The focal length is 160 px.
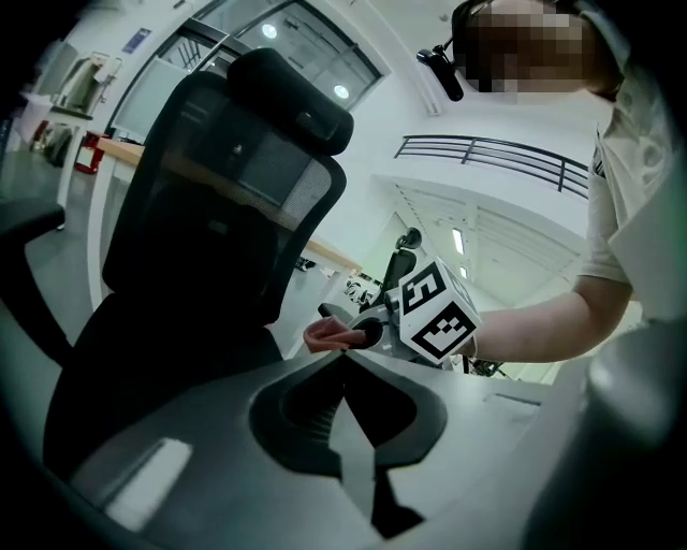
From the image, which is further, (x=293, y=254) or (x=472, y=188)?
(x=472, y=188)

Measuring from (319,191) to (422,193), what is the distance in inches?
141.08

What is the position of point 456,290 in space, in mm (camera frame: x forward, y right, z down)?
(126, 100, 17)

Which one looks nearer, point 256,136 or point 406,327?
point 406,327

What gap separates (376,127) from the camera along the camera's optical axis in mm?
2612

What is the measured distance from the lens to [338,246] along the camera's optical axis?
11.845 ft

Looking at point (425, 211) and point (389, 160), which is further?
point (425, 211)

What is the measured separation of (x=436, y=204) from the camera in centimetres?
313.7

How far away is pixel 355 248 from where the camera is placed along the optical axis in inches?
154.88

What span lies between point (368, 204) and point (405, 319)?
3.72 meters

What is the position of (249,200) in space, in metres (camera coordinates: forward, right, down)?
(0.325, -0.214, -0.162)

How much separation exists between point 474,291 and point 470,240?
10.629 feet

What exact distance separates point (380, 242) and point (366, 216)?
1047mm

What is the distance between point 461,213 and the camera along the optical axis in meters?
2.74

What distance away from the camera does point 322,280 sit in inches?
122.70

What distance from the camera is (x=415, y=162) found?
2.53m

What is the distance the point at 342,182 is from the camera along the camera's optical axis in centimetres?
46.4

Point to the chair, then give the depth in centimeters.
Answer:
(204, 248), 28.7 centimeters
